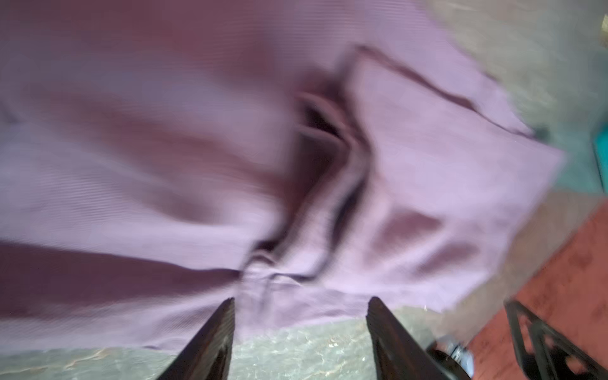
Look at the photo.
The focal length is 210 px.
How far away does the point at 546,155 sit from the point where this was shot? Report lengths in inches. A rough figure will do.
9 inches

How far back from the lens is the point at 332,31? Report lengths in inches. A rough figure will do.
4 inches

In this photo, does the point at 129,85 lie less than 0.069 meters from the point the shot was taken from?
no

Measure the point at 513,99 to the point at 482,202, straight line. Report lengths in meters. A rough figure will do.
0.09 meters

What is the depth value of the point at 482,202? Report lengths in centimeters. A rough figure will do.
21 centimeters

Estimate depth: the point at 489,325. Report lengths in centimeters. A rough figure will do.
59 centimeters

